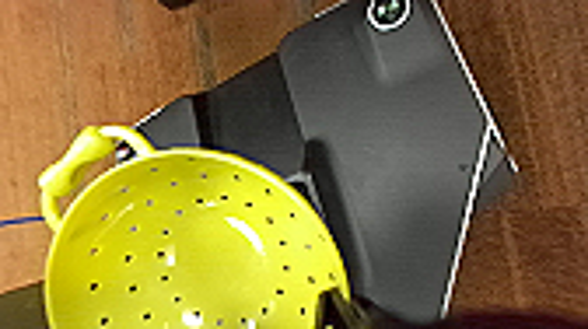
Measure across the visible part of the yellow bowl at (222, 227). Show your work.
Real size ≈ 12.0 cm
Edges: (50, 227), (323, 227)
Size in pixels = 323 - 50 = 273 px
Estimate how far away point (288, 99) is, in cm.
52.2
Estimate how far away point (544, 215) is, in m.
0.58
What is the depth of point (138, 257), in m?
0.15
